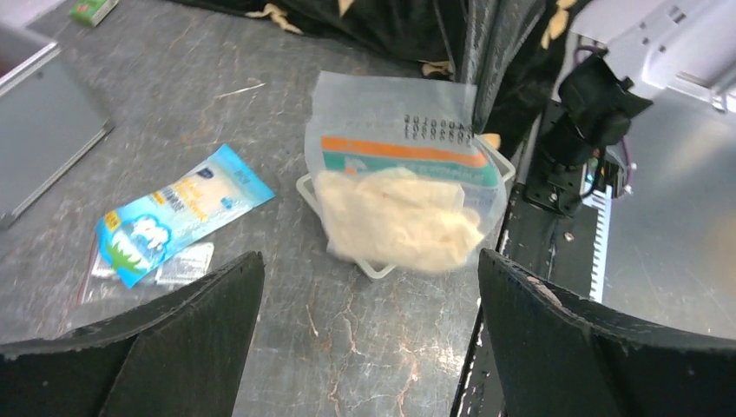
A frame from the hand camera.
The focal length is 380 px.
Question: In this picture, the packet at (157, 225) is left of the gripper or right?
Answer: left

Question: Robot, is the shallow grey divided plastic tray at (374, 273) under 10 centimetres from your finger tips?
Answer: Nope

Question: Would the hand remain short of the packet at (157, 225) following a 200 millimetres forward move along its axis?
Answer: Nope

